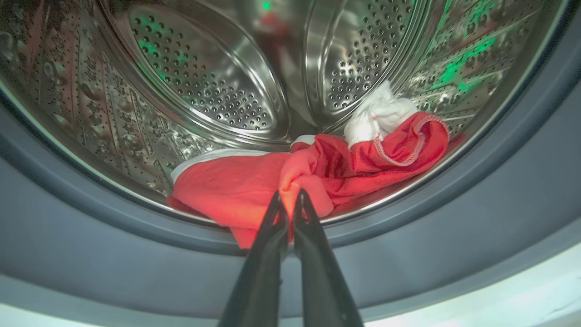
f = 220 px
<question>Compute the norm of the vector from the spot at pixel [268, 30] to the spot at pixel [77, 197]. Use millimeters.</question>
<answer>342</answer>
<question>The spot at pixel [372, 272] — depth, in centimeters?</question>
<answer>15.9</answer>
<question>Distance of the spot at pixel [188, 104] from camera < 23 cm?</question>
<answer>nope</answer>
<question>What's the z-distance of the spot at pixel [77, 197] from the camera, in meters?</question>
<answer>0.137</answer>
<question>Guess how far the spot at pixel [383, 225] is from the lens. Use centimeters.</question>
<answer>18.3</answer>
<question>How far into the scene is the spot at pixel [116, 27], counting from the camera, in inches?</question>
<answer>12.6</answer>
